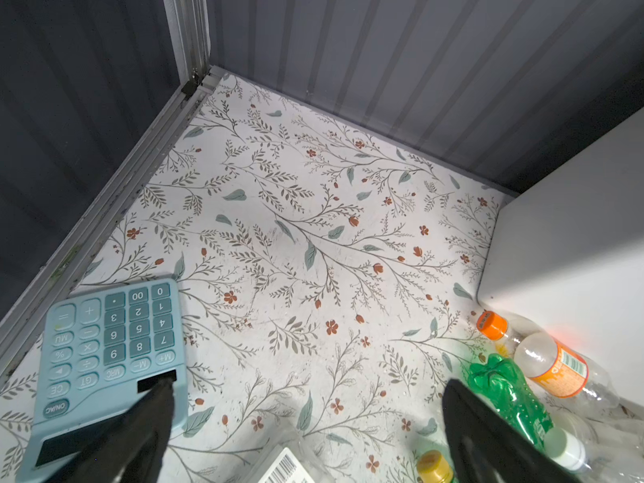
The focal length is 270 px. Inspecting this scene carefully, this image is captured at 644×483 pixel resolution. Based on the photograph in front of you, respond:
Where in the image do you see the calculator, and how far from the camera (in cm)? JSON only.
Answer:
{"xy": [104, 342], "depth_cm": 24.6}

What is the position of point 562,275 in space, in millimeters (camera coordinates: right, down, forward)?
(250, 33, 298)

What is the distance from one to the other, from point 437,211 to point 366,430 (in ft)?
1.052

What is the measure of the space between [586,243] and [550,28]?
257 millimetres

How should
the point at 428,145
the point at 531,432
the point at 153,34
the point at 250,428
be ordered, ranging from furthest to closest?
the point at 428,145 > the point at 153,34 > the point at 531,432 > the point at 250,428

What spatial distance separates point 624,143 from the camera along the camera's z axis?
12.59 inches

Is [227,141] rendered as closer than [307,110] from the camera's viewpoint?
Yes

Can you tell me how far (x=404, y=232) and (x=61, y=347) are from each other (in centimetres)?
42.6

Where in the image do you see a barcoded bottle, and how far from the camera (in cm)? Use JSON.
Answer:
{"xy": [288, 466], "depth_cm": 23.4}

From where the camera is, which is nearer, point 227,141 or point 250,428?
point 250,428

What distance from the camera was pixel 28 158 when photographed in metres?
0.259

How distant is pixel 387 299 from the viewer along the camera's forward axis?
0.371 meters

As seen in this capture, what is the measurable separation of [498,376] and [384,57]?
0.430 meters

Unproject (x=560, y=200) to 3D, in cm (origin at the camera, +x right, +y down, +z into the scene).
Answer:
(30.1, -4.8, 36.2)

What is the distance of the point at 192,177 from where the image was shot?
0.365 m

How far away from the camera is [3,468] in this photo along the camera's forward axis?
0.211m

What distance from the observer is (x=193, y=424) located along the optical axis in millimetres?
259

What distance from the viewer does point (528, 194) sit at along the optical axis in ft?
1.459

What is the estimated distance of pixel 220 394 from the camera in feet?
0.904
